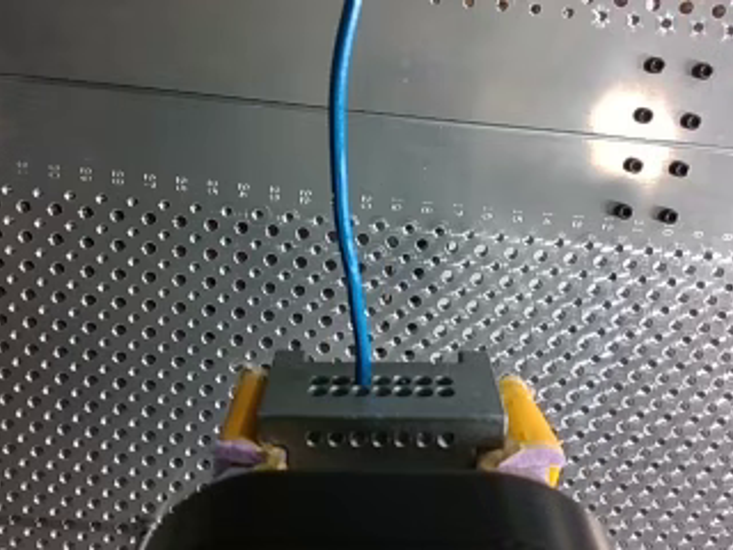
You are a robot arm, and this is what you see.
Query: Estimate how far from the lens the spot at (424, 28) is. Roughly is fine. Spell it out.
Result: Forty-two centimetres
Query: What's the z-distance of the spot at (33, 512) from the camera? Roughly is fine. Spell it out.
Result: Fifty-two centimetres
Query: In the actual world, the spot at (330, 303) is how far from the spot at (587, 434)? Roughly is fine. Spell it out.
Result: Twenty-one centimetres
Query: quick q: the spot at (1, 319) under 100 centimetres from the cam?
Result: Yes
